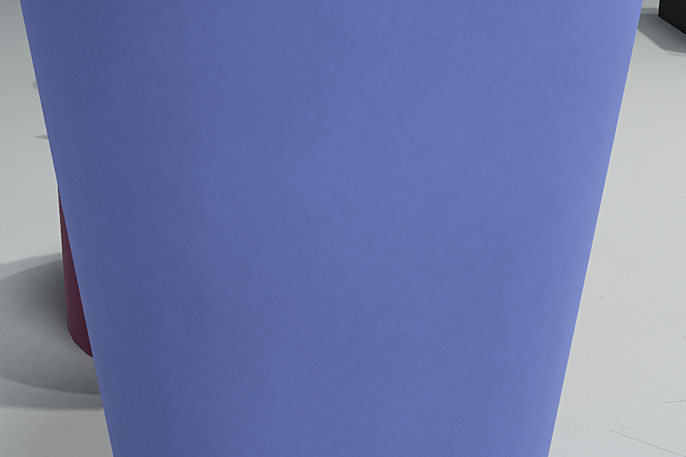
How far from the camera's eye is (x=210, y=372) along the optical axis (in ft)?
0.50

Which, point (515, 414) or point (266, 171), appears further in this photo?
point (515, 414)

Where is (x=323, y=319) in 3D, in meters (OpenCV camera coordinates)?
(-0.002, 0.011, 0.144)

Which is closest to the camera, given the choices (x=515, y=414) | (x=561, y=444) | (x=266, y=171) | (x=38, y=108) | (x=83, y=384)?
(x=266, y=171)

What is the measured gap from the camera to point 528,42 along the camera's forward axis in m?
0.14

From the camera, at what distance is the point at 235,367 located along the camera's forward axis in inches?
5.88

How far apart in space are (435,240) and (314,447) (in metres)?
0.03

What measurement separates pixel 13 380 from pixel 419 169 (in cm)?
17.4

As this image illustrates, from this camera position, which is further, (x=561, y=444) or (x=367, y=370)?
(x=561, y=444)

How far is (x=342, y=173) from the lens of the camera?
0.14m

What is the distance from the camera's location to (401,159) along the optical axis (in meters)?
0.14

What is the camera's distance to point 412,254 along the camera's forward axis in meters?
0.14

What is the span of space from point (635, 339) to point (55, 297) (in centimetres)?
16.4

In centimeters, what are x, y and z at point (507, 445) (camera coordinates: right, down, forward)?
(2.3, 3.1, 16.4)

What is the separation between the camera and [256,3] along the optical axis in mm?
129

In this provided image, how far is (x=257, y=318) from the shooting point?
0.477 feet

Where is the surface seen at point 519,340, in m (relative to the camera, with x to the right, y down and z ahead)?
(0.024, 0.015, 0.156)

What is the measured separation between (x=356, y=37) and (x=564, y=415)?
0.514ft

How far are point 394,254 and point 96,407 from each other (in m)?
0.15

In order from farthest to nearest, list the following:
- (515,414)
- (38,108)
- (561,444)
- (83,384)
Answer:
(38,108) > (83,384) > (561,444) > (515,414)

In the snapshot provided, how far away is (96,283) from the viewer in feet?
0.53
